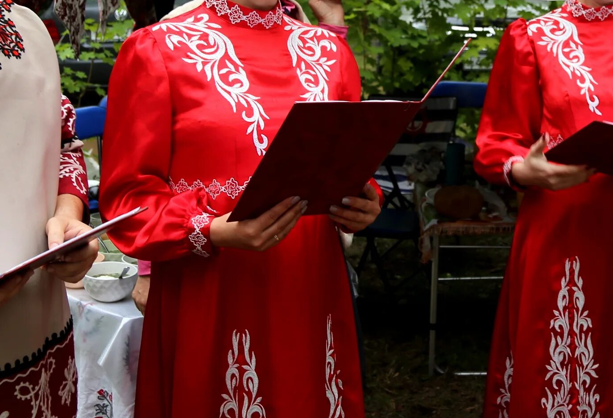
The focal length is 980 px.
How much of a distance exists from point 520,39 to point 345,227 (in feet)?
2.79

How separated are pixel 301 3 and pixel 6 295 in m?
4.81

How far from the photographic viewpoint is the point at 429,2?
5483 mm

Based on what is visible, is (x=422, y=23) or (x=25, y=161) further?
(x=422, y=23)

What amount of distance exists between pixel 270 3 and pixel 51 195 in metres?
0.68

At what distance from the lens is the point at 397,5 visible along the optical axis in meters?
5.37

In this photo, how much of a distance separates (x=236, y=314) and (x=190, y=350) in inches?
5.1

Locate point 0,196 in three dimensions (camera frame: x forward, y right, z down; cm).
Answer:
(182, -54, -3)

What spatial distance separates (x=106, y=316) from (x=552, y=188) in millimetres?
1405

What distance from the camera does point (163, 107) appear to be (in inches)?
84.6

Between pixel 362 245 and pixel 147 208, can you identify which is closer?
pixel 147 208

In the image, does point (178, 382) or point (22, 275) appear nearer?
point (22, 275)

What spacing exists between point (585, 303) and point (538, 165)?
1.53ft

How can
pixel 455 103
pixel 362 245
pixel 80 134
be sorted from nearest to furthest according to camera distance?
pixel 80 134 < pixel 455 103 < pixel 362 245

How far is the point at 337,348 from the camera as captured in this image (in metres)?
2.37

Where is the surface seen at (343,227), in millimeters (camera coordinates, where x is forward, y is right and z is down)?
(2345, 90, 42)

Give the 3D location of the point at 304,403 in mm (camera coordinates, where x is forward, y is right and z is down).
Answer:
(2290, 0, 438)

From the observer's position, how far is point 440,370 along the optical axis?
4680 millimetres

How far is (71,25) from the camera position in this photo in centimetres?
434

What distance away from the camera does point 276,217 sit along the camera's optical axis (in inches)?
80.1

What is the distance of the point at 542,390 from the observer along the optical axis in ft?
9.29

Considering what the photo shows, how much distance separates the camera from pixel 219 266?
7.32ft

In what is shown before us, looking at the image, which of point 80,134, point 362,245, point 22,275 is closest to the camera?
point 22,275
